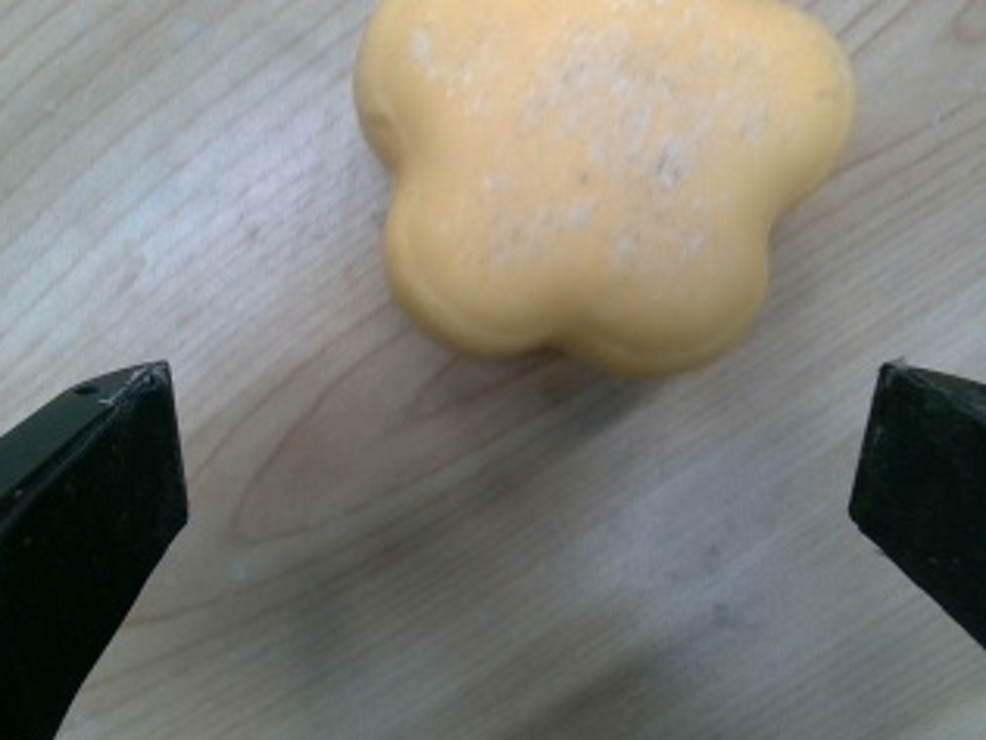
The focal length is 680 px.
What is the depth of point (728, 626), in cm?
12.1
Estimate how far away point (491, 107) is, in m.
0.078
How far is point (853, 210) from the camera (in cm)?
11.3
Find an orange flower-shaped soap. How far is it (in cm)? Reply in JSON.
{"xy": [603, 173], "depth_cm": 7.9}
